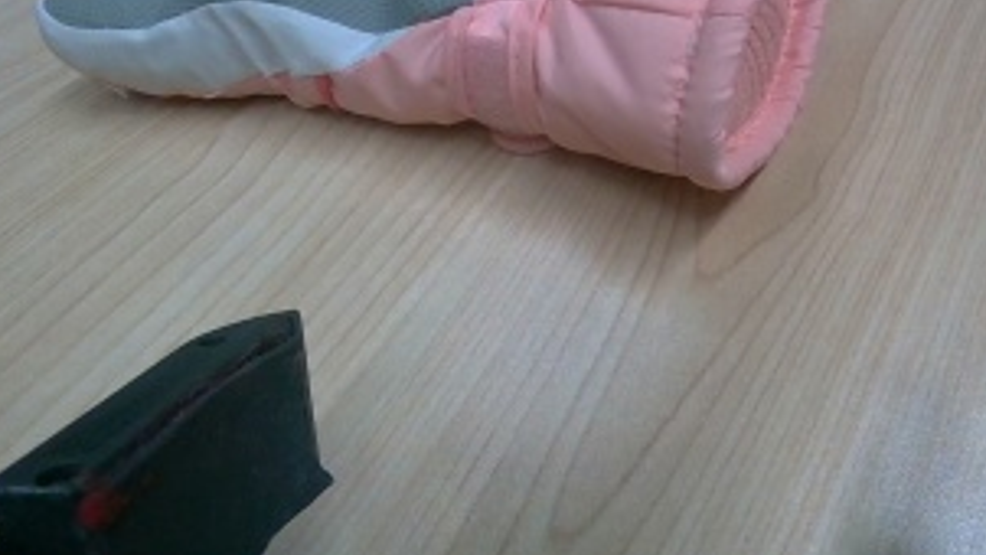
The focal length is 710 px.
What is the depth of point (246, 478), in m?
0.074
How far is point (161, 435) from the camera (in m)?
0.063
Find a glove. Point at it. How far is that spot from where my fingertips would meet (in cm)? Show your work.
Where the fingertips would meet: pixel (654, 364), depth ≈ 11.4 cm
Glove: pixel (612, 40), depth ≈ 13.4 cm
Forward = object depth - fingertip depth = 13.4 - 11.4 = 2.0 cm
Right of the fingertips ≈ -0.6 cm
Down from the fingertips ≈ -6.0 cm
Straight-line distance = √(forward² + right² + down²) = √(2.0² + (-0.6)² + (-6.0)²) = 6.4 cm
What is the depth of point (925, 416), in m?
0.123
